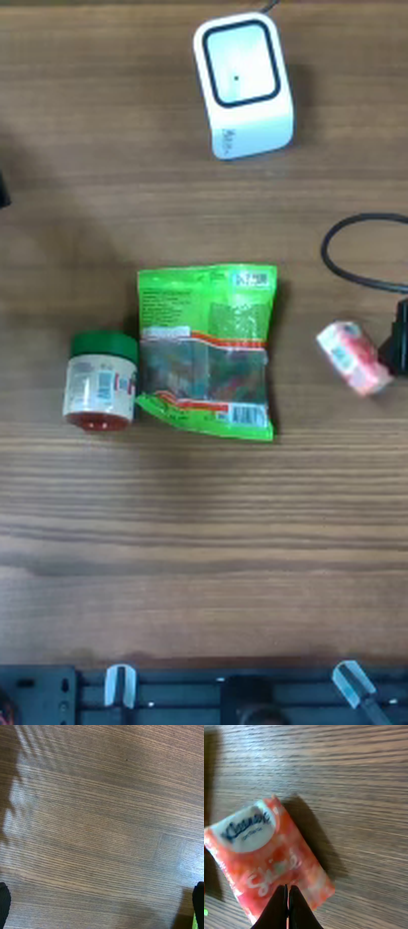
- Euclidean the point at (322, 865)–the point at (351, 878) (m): 0.021
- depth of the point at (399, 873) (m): 0.114
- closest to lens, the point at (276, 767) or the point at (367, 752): point at (367, 752)
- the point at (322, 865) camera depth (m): 0.132
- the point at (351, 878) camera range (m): 0.127
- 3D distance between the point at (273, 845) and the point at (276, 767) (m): 0.055
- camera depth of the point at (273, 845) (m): 0.112
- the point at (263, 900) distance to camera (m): 0.107
